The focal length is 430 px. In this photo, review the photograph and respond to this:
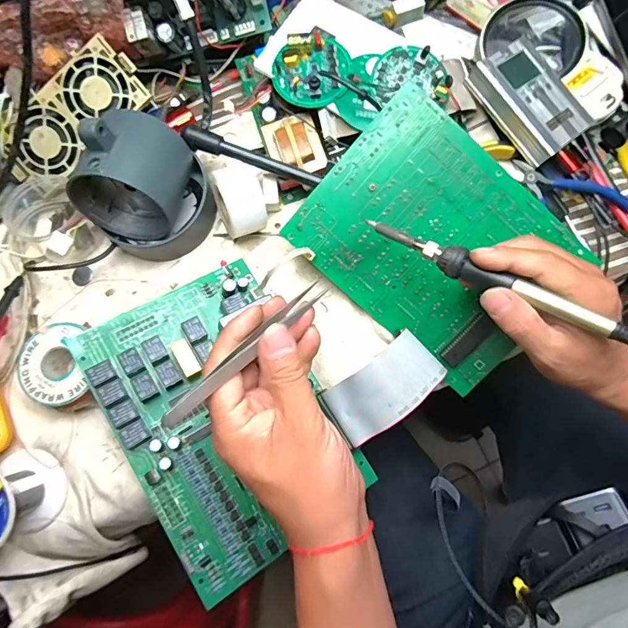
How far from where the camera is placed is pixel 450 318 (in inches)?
14.70

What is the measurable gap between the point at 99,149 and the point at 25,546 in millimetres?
321

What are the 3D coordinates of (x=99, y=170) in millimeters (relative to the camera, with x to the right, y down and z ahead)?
(-155, -103, 312)

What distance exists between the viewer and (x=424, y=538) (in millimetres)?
463

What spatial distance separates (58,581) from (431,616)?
346 millimetres

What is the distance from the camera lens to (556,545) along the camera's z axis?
0.38 meters

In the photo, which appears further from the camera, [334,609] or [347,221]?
[347,221]

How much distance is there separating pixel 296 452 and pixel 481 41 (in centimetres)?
43.5

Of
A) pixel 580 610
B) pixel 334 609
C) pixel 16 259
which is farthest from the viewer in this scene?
pixel 16 259

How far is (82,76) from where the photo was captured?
0.38 meters

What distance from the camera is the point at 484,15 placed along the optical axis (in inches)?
17.20

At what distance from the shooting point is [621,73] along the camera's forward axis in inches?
15.38

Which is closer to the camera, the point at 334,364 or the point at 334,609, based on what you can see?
the point at 334,609

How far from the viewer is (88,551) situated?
1.235 ft

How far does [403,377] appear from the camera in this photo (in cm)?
33.8

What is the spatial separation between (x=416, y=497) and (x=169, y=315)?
333mm

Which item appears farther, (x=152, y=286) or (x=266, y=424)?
(x=152, y=286)

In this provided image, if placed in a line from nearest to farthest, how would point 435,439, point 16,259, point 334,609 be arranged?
1. point 334,609
2. point 16,259
3. point 435,439

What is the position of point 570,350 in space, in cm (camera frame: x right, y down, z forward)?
(17.3, 2.5, 29.2)

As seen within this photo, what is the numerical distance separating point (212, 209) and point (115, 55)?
152 mm

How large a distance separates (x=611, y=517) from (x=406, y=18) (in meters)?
0.48

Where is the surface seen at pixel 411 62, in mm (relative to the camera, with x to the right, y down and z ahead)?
(86, -223, 383)

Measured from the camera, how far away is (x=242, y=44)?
41.9cm
